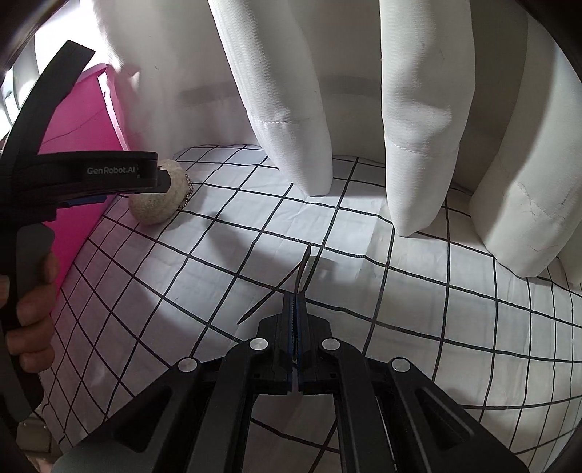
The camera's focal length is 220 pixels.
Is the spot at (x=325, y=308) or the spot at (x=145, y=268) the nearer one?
The spot at (x=325, y=308).

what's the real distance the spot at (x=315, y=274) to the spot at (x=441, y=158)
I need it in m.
0.107 meters.

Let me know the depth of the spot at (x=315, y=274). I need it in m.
0.141 meters.

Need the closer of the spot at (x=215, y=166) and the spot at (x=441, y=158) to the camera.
The spot at (x=441, y=158).

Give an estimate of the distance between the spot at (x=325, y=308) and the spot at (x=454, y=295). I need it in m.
0.090 meters.

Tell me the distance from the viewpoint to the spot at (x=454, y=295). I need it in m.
0.119 meters.

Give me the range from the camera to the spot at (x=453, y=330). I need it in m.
0.106 meters.

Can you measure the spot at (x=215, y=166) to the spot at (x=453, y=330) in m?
0.272 meters.

